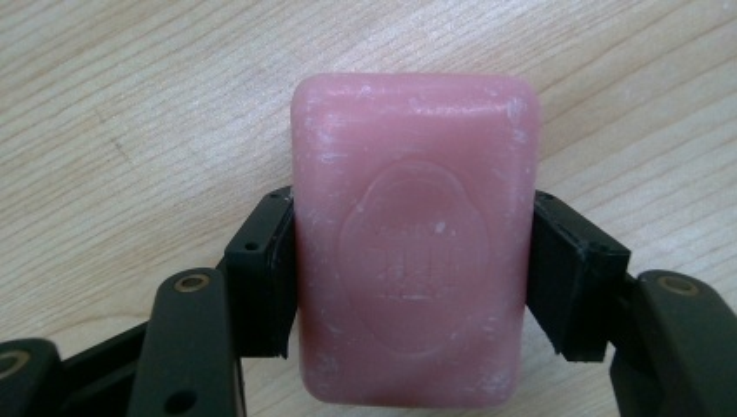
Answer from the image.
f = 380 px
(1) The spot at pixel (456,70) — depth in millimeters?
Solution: roughly 103 mm
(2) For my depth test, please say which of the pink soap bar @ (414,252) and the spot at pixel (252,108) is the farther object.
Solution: the spot at pixel (252,108)
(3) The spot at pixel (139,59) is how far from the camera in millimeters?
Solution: roughly 105 mm
